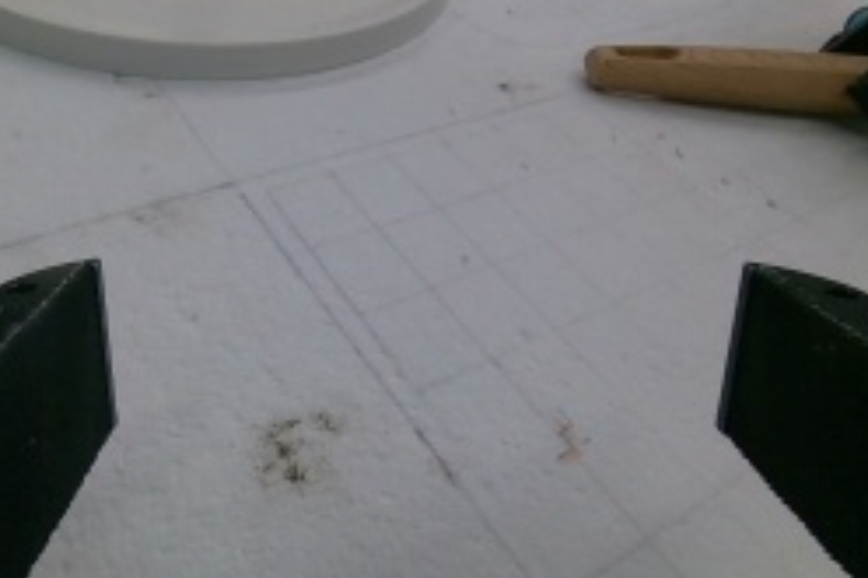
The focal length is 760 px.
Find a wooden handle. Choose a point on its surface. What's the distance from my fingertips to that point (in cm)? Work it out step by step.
Where the fingertips would meet: pixel (408, 317), depth ≈ 11.4 cm
Wooden handle: pixel (778, 82), depth ≈ 25.7 cm
Ahead = object depth - fingertip depth = 25.7 - 11.4 = 14.3 cm
Right of the fingertips ≈ 13.9 cm
Down from the fingertips ≈ -7.0 cm
Distance = sqrt(ahead^2 + right^2 + down^2) = sqrt(14.3^2 + 13.9^2 + (-7.0)^2) = 21.1 cm
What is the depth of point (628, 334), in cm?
18.1
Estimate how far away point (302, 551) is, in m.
0.13
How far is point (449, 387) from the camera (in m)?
0.16
